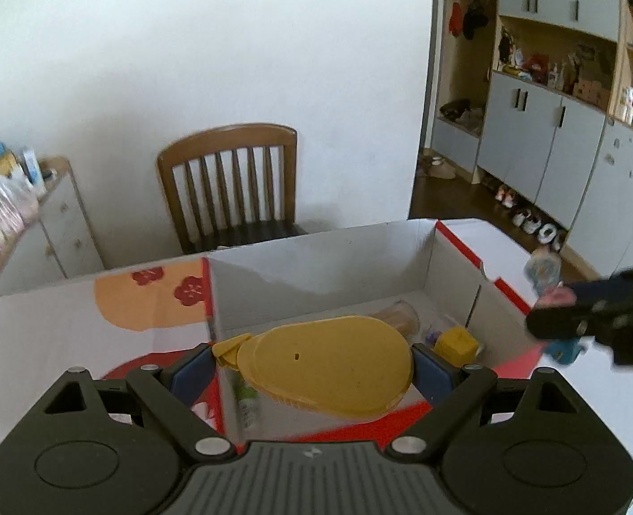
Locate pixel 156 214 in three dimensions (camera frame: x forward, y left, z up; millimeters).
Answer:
(1075, 561, 154)

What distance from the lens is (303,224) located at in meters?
1.31

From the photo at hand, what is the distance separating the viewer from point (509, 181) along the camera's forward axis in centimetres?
211.5

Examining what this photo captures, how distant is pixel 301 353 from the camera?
139 mm

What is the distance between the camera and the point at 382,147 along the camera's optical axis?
121.9 centimetres

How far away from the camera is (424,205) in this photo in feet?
7.28

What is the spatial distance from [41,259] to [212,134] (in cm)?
61.5

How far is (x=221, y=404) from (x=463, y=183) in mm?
2745

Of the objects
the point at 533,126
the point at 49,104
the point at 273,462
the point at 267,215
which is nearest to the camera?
the point at 273,462

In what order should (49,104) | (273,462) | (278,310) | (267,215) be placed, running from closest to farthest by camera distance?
1. (273,462)
2. (278,310)
3. (49,104)
4. (267,215)

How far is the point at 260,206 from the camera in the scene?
118.5cm

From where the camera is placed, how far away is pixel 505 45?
5.957 ft

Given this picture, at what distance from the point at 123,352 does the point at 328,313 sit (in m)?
0.26

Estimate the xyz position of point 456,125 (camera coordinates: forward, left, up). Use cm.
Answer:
(250.8, -118.3, 112.2)

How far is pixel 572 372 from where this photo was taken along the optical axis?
0.32 m

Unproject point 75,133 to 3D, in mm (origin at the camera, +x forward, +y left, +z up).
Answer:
(806, 761, 400)

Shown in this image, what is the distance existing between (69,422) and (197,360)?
0.07 meters

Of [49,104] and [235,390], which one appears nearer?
[235,390]

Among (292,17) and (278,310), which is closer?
(278,310)

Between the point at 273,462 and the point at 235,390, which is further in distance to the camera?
the point at 235,390

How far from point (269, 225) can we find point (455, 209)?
1533 mm

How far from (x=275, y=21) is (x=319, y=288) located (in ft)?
2.89

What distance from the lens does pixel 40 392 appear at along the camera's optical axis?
27.8cm
